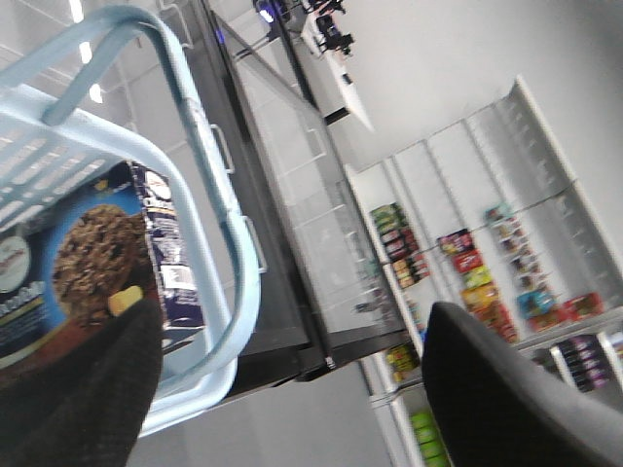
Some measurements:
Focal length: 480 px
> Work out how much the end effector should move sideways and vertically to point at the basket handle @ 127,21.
Slide 7.9 cm to the left and 7.2 cm up.
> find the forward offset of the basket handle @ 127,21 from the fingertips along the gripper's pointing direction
Estimated 14.6 cm.
